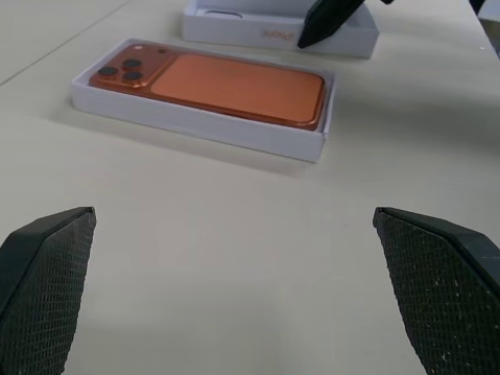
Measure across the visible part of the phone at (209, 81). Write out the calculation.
Physical size ≈ 15.5 cm
Endpoints: (108, 61), (322, 104)
Size in pixels = sqrt((322 - 108)^2 + (104 - 61)^2) = 218 px
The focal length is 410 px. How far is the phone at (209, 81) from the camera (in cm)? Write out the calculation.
Distance from the camera = focal length * physical size / size in pixels = 410 * 15.5 / 218 = 29.2 cm
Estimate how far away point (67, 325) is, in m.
0.083
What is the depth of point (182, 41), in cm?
38.9
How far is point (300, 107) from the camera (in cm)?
26.3
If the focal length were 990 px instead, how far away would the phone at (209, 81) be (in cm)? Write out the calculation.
Distance from the camera = focal length * physical size / size in pixels = 990 * 15.5 / 218 = 70.4 cm
